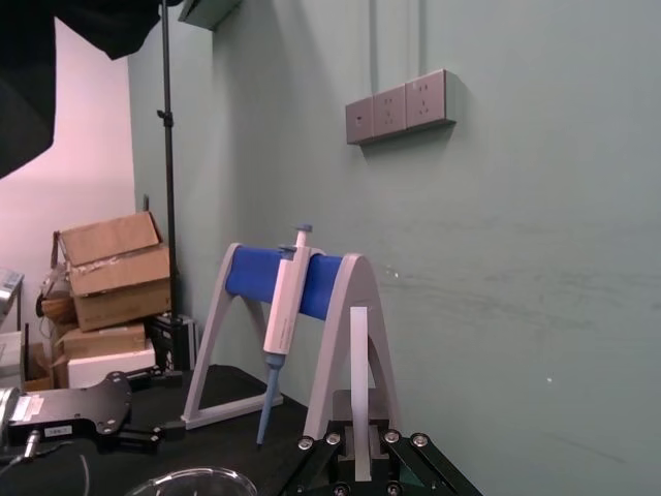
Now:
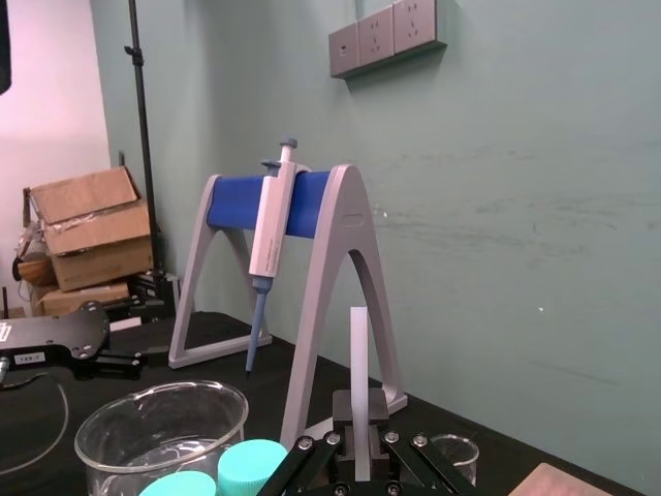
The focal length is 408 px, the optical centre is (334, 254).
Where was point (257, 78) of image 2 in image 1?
[278, 138]
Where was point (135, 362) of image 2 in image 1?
[154, 437]
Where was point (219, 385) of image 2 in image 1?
[234, 474]
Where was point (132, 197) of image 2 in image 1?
[154, 241]
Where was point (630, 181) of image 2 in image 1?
[632, 261]
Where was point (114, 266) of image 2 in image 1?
[132, 307]
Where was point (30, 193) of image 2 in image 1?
[59, 236]
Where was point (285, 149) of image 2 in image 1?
[301, 234]
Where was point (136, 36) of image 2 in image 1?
[168, 100]
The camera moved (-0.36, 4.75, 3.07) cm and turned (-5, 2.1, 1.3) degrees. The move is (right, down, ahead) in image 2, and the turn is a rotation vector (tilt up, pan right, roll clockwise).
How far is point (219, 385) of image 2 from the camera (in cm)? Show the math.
Same point in image 1: (234, 474)
Lens distortion: small
Without the rotation = (234, 474) rotated by (5, -2.1, -1.3) degrees = (227, 434)
Disparity in y = 434 - 385 = 49 px
Pixels from centre = 434 - 254 = 180 px
Depth = (focal length * move down - pixels from centre * move ahead) / disparity = (408 * 4.75 - 180 * 3.07) / 49 = (1938 - 552.6) / 49 = 1385.4 / 49 = 28.3 cm
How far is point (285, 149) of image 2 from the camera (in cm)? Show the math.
Same point in image 1: (301, 234)
Lens distortion: small
Without the rotation = (301, 234) rotated by (5, -2.1, -1.3) degrees = (285, 199)
Disparity in y = 199 - 149 = 50 px
Pixels from centre = 199 - 254 = -55 px
Depth = (focal length * move down - pixels from centre * move ahead) / disparity = (408 * 4.75 - (-55) * 3.07) / 50 = (1938 - (-168.85)) / 50 = 2106.85 / 50 = 42.1 cm
